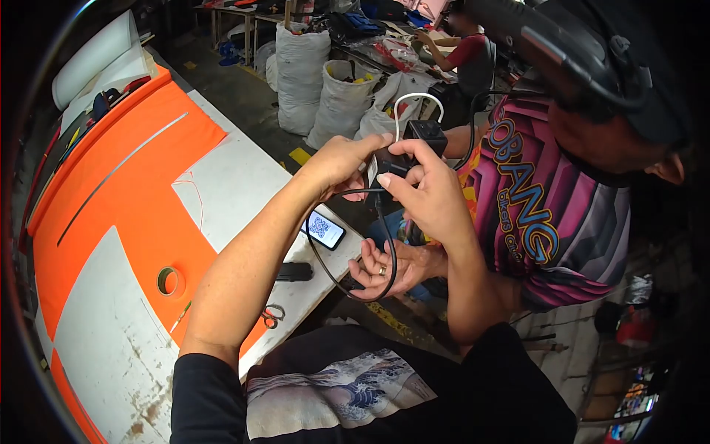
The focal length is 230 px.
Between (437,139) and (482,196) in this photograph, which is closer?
(437,139)

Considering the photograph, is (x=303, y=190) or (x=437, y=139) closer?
(x=303, y=190)

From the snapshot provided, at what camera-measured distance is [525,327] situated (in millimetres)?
1240

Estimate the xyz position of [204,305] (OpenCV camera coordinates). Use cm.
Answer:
(-16.2, 8.3, 19.0)

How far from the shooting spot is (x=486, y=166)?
333mm

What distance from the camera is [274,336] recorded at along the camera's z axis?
1.673 feet

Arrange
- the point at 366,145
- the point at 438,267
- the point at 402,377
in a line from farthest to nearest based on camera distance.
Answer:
the point at 438,267
the point at 366,145
the point at 402,377

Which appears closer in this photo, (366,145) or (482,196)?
(366,145)

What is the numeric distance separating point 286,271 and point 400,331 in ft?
3.55

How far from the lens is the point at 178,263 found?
1.642ft

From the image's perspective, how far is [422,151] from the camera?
0.790 ft

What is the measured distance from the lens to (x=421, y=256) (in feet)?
1.02

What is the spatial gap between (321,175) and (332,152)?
35mm

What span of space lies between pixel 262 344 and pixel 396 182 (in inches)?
20.01

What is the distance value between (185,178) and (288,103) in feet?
3.74

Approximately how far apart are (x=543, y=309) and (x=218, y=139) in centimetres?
106.1

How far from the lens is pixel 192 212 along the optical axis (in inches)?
22.72

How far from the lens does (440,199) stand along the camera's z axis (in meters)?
0.23

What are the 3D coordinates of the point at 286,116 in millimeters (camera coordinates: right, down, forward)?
(-560, -852, 1567)

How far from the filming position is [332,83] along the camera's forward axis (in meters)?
1.14

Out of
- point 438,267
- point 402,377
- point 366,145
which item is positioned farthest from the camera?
point 438,267

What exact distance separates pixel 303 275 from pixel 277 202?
0.38 meters

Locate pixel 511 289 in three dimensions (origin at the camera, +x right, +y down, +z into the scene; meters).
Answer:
(0.309, 0.127, 0.371)
